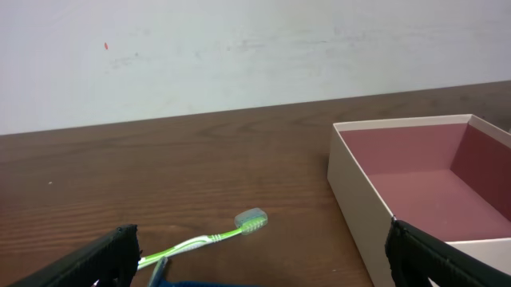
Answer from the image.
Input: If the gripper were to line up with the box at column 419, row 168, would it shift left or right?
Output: right
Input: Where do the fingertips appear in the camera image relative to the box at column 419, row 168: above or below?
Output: below
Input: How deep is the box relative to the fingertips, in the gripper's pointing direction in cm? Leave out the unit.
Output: 26.4
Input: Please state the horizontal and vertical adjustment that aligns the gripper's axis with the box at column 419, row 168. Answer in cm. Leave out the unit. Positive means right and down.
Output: [24.5, 13.2]
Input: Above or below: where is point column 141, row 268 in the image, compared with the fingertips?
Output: below
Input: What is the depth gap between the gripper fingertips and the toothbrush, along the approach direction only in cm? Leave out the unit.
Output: 17.2
